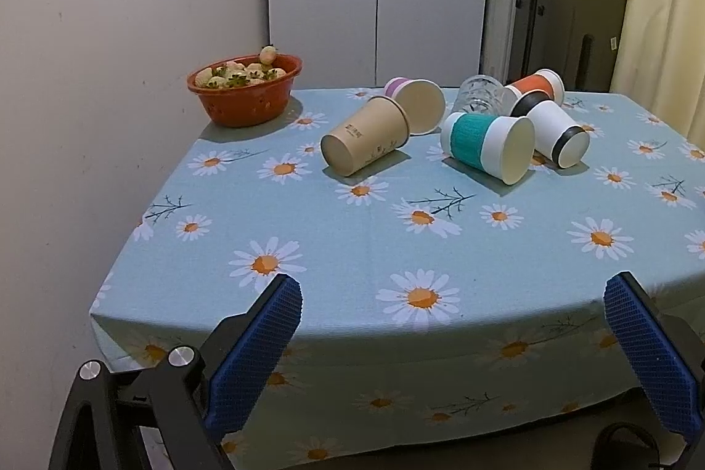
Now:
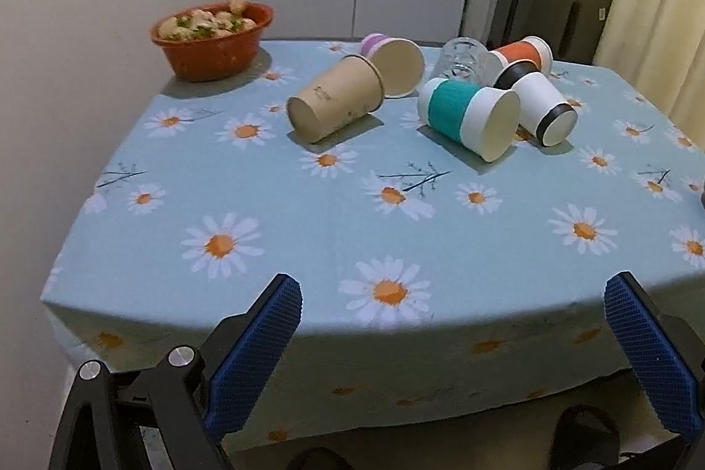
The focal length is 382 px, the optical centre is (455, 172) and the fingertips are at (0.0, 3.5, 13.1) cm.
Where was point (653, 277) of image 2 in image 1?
[669, 276]
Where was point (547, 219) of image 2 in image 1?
[566, 231]
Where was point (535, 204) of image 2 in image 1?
[554, 218]
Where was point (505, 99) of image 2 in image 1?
[518, 125]
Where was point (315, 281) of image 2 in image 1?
[356, 291]
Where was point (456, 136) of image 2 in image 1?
[478, 163]
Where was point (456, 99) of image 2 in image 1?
[475, 129]
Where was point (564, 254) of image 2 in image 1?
[583, 260]
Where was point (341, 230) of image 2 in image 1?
[376, 248]
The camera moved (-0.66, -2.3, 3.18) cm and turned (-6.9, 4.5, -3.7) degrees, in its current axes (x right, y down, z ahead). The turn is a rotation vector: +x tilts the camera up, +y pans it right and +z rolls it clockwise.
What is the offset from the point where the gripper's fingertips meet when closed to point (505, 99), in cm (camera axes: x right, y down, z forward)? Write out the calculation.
Match in image 1: (518, 125)
Lens distortion: too large to triangulate
Depth by eye ≈ 36.1 cm
Right of the camera = (x - centre x) * depth / focal length = (505 - 455) * 36.1 / 382 = 4.7 cm
Down from the camera = (y - centre y) * depth / focal length = (99 - 172) * 36.1 / 382 = -6.9 cm
Offset = (right, down, depth) - fingertips = (4.7, -6.9, 36.1) - (0.0, 3.5, 13.1) = (4.7, -10.4, 23.0) cm
Is that point where the fingertips would close? no
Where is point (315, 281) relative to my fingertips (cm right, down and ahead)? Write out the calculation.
Match in image 1: (356, 291)
Lens distortion: small
Corrected for the turn = (356, 291) rotated by (6.9, -4.5, 3.7) degrees = (321, 237)
Parallax in y = 237 - 281 = -44 px
Pixels from centre = 237 - 172 = 65 px
Depth = (focal length * move down - pixels from centre * move ahead) / parallax = (382 * (-2.3) - 65 * 3.18) / (-44) = (-878.6 - 206.7) / (-44) = -1085.3 / (-44) = 24.7 cm
Right of the camera ≈ -9.8 cm
Down from the camera ≈ 7.7 cm
Offset = (right, down, depth) - fingertips = (-9.8, 7.7, 24.7) - (0.0, 3.5, 13.1) = (-9.8, 4.2, 11.6) cm
Is that point where the fingertips would close? no
